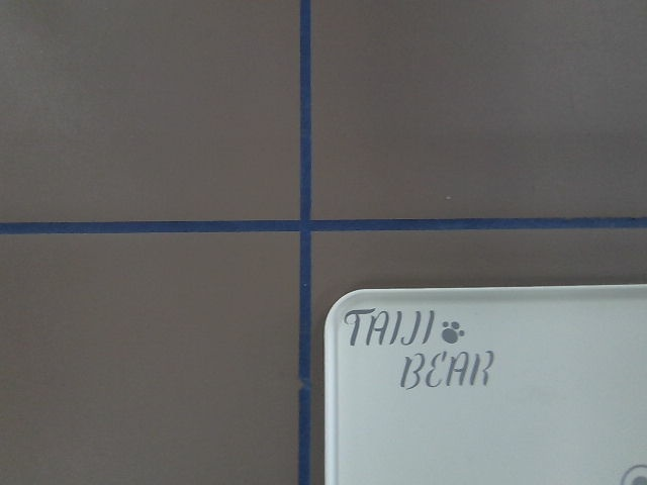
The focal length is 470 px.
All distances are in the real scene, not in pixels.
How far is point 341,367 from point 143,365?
169mm

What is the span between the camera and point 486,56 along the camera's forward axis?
0.436 m

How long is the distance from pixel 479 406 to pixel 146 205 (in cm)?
33.8

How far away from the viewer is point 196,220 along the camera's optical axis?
1.358ft

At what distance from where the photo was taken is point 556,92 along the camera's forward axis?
0.435 meters

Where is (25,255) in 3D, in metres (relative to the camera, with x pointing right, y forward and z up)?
(-0.259, 0.407, -0.009)

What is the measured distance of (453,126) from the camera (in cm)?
42.9

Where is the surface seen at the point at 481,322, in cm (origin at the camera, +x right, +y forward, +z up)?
(13.8, 41.0, -6.8)

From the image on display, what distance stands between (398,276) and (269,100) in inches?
7.74

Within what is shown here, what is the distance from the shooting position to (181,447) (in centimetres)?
39.4

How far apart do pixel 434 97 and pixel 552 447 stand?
0.324 meters

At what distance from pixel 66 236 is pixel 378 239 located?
27.3 cm

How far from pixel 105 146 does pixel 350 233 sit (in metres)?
0.231

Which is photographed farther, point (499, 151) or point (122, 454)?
point (499, 151)

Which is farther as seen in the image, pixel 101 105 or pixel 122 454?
pixel 101 105

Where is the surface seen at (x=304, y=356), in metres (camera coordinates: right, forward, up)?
(-0.017, 0.405, -0.096)

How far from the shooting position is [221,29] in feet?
1.417

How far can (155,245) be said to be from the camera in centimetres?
41.1

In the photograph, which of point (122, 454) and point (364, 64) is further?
point (364, 64)

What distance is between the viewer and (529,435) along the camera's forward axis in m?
0.402

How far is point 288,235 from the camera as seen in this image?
415 mm
